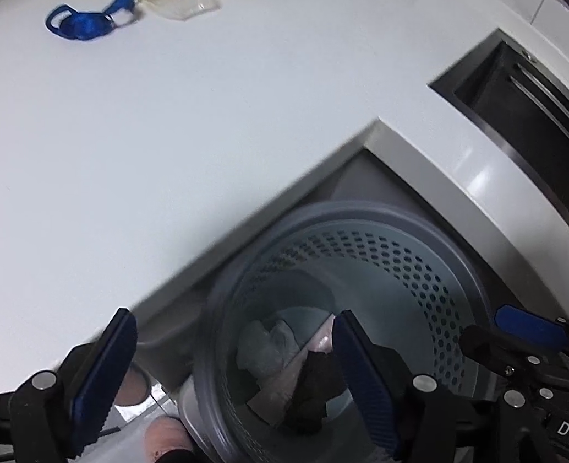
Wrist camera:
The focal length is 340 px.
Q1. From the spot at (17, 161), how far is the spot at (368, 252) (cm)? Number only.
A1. 32.5

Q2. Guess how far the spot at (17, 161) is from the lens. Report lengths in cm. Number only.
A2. 17.8

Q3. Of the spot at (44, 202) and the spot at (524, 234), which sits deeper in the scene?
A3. spot at (524, 234)

